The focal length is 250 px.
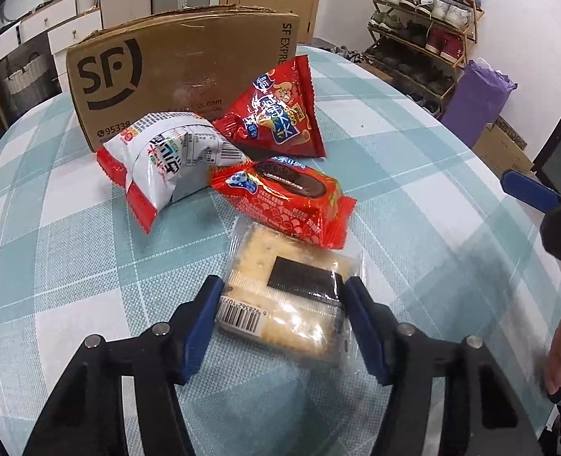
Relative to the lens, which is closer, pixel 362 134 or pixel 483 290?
pixel 483 290

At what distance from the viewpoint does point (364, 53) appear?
1.581 m

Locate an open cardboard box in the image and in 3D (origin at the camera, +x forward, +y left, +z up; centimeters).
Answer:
(186, 64), at (17.6, 8.6, 14.6)

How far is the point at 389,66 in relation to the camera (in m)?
1.424

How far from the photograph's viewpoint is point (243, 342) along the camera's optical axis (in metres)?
0.128

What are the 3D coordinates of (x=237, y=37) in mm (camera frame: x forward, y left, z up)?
(176, 40, 174)

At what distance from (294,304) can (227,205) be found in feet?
0.369

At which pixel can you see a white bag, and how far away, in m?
[166,156], 0.140 m

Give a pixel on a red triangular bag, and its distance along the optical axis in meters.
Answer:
[278,116], 0.183 meters

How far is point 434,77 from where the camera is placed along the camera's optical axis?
4.063 ft

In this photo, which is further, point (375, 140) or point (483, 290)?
point (375, 140)

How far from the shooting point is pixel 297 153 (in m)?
0.210

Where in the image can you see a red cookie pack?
[286, 197]

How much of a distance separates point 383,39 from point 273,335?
2.185m

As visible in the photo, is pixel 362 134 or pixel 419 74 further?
pixel 419 74

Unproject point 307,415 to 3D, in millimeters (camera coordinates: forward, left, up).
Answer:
(112, -15, -109)

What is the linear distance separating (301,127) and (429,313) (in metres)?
0.181

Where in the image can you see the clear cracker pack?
[286, 301]

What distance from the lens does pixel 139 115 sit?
19.2 cm

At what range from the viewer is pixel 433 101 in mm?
1311

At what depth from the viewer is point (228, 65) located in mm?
196

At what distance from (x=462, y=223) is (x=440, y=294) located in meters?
0.100
